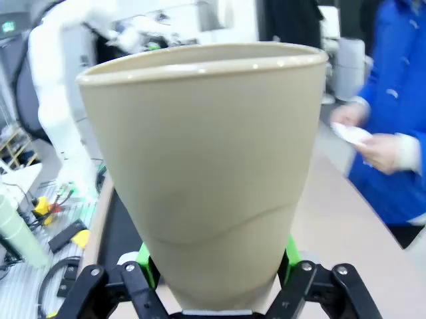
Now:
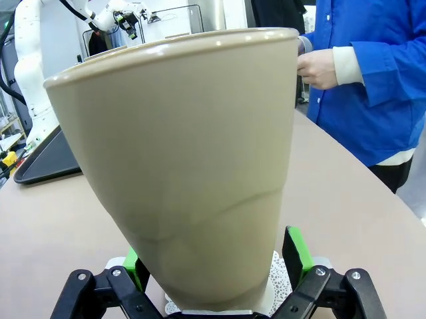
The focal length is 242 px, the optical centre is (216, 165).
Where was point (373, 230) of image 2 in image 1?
out of view
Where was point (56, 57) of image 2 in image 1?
hidden
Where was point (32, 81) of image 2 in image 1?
[62, 127]
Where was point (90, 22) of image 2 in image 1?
[112, 45]
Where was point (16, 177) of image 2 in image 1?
hidden
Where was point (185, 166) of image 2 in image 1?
out of view
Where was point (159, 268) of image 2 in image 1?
on the gripper
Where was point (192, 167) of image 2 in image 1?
out of view
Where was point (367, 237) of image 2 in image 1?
out of view
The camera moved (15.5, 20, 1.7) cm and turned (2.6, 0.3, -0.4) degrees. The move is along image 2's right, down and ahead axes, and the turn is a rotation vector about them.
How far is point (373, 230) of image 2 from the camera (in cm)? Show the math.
In image 1: out of view, so can't triangulate
Depth: about 17.8 cm
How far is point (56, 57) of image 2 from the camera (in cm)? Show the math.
In image 1: hidden, so can't triangulate
Depth: about 333.7 cm
